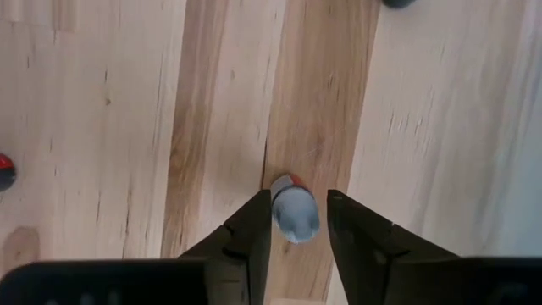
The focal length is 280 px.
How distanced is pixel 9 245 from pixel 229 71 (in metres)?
0.134

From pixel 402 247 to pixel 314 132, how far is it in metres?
0.079

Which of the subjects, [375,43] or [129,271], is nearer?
[129,271]

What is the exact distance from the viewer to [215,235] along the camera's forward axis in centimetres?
6.9

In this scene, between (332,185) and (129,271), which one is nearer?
(129,271)

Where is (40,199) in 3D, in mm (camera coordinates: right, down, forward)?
(-112, 22, 129)

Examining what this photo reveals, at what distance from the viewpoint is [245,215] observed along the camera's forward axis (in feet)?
0.265

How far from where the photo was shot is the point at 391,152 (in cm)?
13.7

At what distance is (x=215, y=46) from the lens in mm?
126

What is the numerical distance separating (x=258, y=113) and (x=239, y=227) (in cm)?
7.0

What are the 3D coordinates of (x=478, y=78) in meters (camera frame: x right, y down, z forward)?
(0.102, -0.037, 0.136)

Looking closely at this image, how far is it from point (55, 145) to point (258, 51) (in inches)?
4.12

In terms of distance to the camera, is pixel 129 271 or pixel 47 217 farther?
pixel 47 217

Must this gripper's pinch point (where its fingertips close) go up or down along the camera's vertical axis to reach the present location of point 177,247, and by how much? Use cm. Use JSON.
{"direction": "down", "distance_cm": 2.9}

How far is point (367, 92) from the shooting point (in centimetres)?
13.3

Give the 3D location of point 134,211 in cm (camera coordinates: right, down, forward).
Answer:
(-6.8, 2.8, 13.3)

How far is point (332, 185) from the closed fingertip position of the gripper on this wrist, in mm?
34

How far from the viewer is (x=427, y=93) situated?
0.443 feet

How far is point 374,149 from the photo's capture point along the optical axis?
137 mm

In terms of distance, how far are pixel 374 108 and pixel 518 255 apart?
11.6 centimetres

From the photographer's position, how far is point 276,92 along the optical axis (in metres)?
0.130

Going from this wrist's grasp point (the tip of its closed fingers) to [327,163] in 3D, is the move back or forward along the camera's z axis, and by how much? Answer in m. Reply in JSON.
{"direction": "forward", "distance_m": 0.027}

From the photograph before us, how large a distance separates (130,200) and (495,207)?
188mm

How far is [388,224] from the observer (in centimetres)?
7.4

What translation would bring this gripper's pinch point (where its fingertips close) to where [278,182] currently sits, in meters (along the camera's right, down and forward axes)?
(-0.009, -0.005, 0.022)
